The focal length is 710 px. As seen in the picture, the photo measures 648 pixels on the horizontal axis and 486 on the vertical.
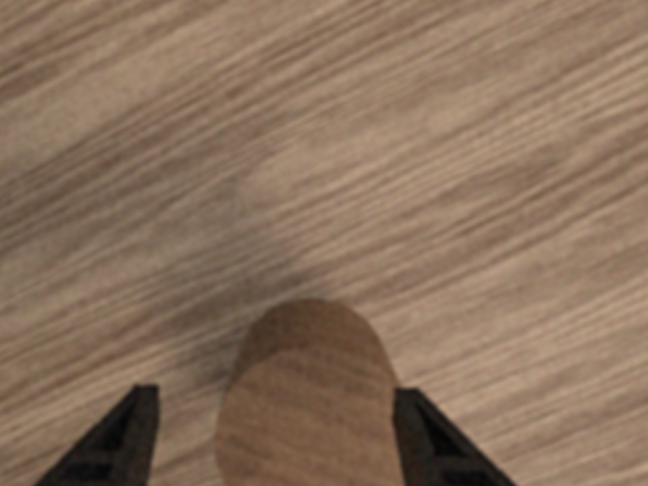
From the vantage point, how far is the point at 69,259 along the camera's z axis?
19.4 cm

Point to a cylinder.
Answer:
(310, 423)

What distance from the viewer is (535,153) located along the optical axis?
195mm

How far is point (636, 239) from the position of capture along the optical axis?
19.9 cm

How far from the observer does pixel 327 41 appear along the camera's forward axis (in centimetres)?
19.0

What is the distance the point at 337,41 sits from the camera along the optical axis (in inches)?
7.47

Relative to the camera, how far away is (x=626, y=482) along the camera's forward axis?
20.7 cm

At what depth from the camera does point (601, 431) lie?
20.5cm

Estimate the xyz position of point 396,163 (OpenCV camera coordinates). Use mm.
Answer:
(19, -21, 194)

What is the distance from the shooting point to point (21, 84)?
18.7 centimetres
